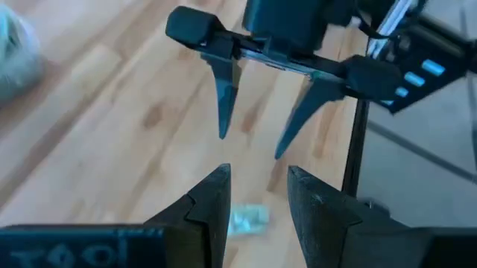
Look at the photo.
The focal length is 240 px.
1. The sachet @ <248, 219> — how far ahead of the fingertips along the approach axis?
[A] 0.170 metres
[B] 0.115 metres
[B]
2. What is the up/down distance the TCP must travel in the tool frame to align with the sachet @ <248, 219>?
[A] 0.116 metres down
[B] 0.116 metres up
[A]
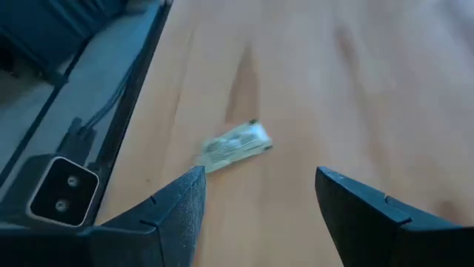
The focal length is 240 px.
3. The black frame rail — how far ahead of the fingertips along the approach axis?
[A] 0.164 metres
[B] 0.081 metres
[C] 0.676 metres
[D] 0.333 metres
[A]
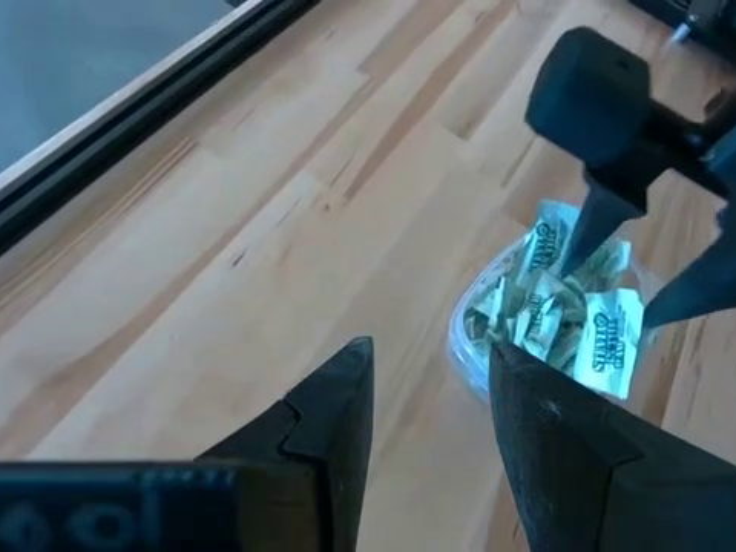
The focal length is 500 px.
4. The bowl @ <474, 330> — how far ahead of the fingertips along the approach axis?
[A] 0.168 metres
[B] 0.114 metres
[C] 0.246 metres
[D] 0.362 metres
[A]
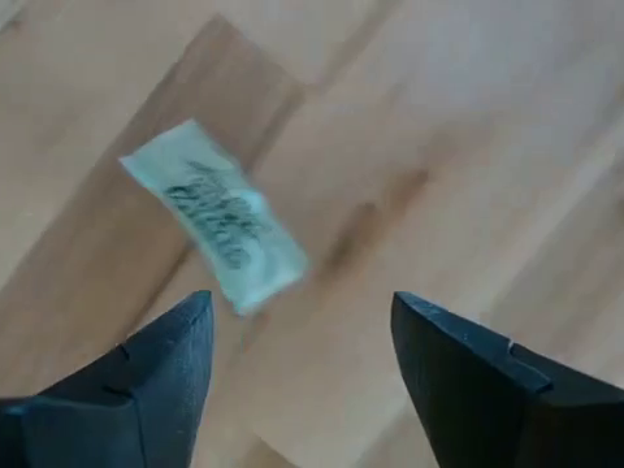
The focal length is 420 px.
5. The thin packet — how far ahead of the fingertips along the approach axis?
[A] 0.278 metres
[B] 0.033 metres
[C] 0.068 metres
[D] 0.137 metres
[B]
